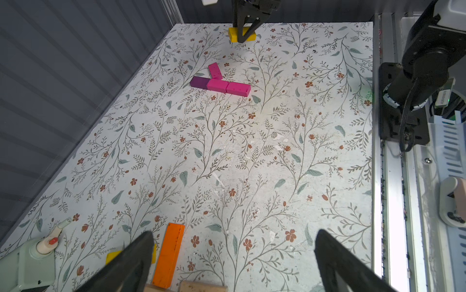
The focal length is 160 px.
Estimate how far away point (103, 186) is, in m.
0.39
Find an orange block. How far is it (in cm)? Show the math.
Pixel: (175, 229)
Edges: (159, 253), (177, 257)
Size in pixels = √((177 − 159)² + (257 − 253)²) = 18 px
True size ≈ 3.2 cm
Distance = focal length × true size ÷ size in pixels = 160 × 3.2 ÷ 18 = 28.4 cm
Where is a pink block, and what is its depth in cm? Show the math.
Pixel: (235, 88)
Edges: (227, 86), (250, 91)
Size in pixels = √((250 − 227)² + (91 − 86)²) = 24 px
True size ≈ 6.3 cm
Distance = focal length × true size ÷ size in pixels = 160 × 6.3 ÷ 24 = 42.0 cm
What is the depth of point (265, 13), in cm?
31.0
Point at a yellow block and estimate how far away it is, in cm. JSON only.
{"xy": [232, 29], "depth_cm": 36.3}
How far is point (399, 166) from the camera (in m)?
0.29
